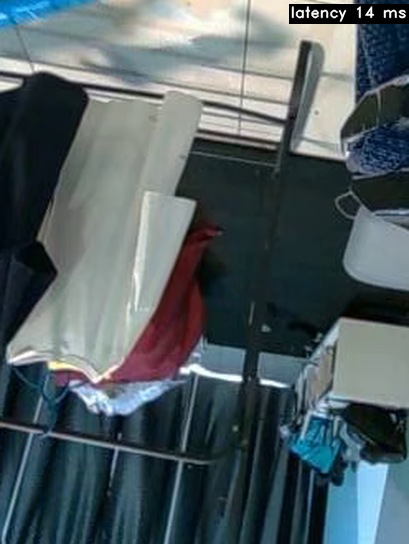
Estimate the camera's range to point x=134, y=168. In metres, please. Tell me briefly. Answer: Around 1.44 meters.
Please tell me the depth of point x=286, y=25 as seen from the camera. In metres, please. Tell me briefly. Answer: The depth is 1.37 meters.
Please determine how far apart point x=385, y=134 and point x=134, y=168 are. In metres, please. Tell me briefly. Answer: 1.38 meters
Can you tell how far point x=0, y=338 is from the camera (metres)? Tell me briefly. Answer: The camera is 1.24 meters from point x=0, y=338.
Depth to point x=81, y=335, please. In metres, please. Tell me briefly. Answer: 1.33 meters, roughly.
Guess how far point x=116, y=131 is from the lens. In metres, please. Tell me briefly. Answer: It's 1.46 meters away.
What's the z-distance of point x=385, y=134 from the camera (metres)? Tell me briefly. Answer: Somewhere near 0.09 meters.
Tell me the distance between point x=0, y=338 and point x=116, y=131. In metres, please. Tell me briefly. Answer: That's roughly 0.50 meters.
